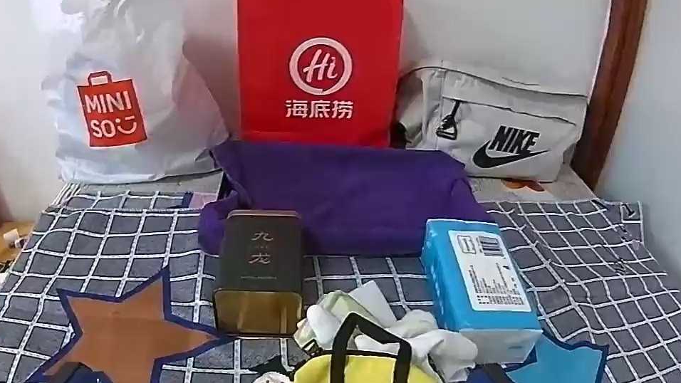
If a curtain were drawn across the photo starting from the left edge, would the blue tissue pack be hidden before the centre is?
No.

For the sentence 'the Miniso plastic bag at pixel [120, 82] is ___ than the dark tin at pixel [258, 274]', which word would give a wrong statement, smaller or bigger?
Smaller.

